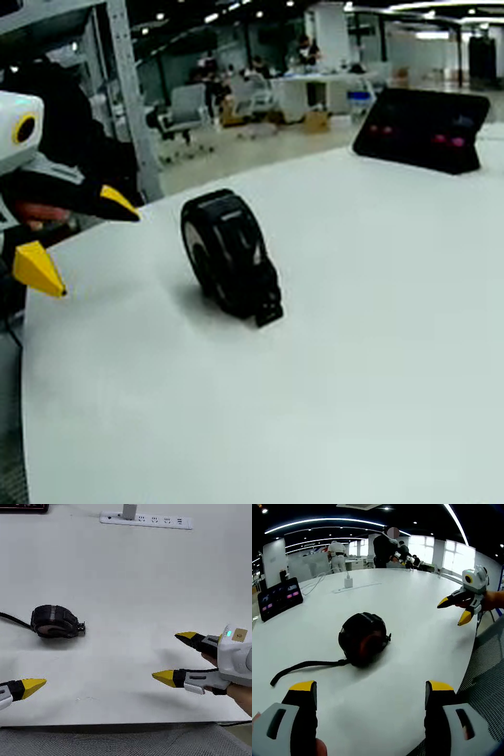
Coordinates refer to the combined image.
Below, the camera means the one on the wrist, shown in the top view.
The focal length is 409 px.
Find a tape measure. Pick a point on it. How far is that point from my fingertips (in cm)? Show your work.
Where the fingertips would meet: at (324, 498), depth ≈ 12.5 cm
Tape measure: at (227, 254), depth ≈ 28.5 cm
Ahead = object depth − fingertip depth = 28.5 − 12.5 = 16.0 cm
Right of the fingertips ≈ -6.4 cm
Down from the fingertips ≈ -10.2 cm
Distance = √(ahead² + right² + down²) = √(16.0² + (-6.4)² + (-10.2)²) = 20.0 cm
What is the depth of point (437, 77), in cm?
469.7
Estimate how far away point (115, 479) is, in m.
0.190
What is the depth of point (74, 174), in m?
0.316
